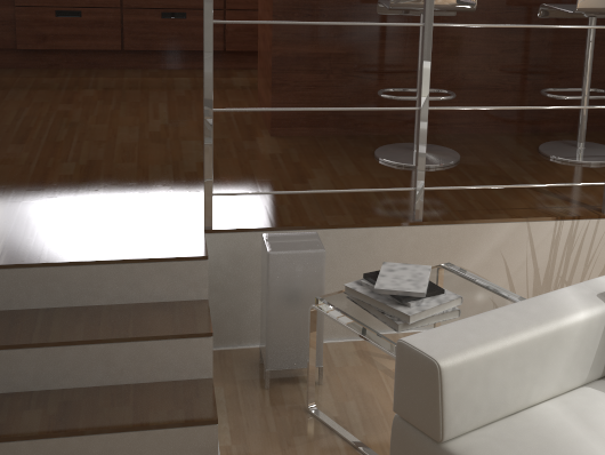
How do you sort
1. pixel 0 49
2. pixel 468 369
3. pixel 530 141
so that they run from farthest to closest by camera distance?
pixel 0 49 > pixel 530 141 > pixel 468 369

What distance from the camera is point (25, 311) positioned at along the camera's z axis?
3.25 m

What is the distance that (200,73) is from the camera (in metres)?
6.20

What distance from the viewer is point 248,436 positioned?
313cm

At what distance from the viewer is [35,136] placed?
467cm

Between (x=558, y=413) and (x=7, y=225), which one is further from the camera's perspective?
(x=7, y=225)

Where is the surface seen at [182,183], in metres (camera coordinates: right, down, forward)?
(-0.47, -0.18, 4.03)

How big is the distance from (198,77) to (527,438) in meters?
4.15

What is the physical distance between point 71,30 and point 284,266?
3.41 meters

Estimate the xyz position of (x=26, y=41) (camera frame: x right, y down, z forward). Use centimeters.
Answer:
(-164, -112, 611)

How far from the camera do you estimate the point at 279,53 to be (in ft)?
15.2

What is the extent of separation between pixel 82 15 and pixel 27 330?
11.2ft

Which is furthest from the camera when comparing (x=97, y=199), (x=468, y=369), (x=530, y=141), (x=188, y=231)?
(x=530, y=141)

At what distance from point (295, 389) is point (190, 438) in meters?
0.56

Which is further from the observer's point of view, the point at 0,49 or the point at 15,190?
the point at 0,49

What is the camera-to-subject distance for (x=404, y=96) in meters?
4.38

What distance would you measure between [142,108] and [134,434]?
2.68m

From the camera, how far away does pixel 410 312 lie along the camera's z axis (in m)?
2.88

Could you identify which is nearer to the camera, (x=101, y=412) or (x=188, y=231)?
(x=101, y=412)

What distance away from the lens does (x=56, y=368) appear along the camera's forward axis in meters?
3.07

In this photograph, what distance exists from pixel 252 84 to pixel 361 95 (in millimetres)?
1329

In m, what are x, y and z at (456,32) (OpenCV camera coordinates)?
(0.74, -0.94, 4.73)

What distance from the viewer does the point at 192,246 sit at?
3.37 m
